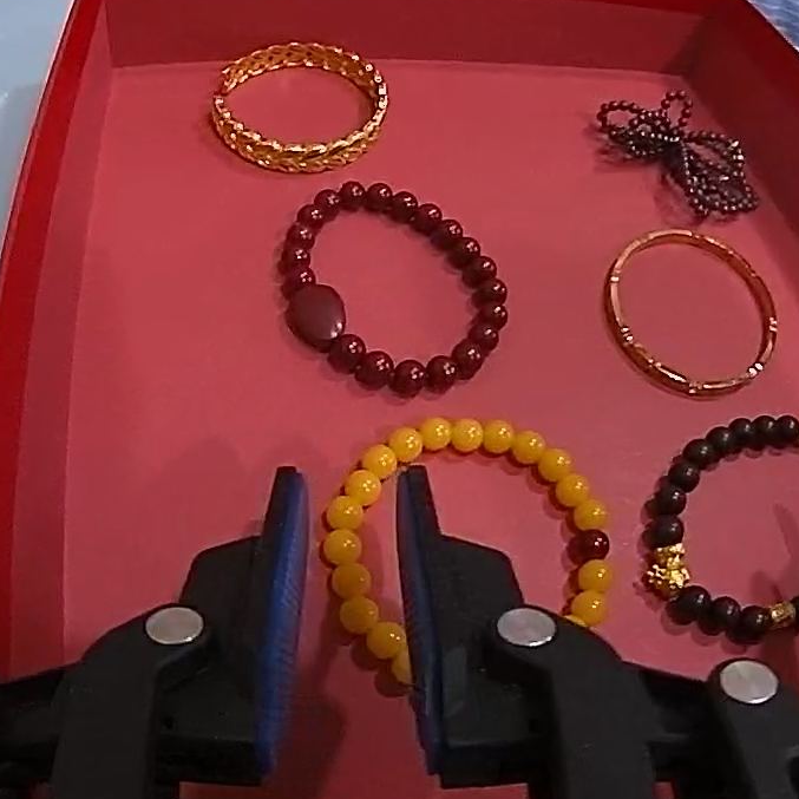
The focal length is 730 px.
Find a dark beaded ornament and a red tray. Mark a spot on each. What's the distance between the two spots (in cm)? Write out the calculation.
Dark beaded ornament: at (313, 306), depth ≈ 17.5 cm
Red tray: at (143, 391), depth ≈ 16.2 cm
Offset in the image plane ≈ 4.3 cm
Depth offset = 17.5 − 16.2 = 1.3 cm
Straight-line distance = √(offset in the image plane² + depth offset²) = √(4.3² + 1.3²) = 4.5 cm
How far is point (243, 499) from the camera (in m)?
0.148
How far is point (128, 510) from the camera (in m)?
0.143
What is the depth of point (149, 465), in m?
0.151
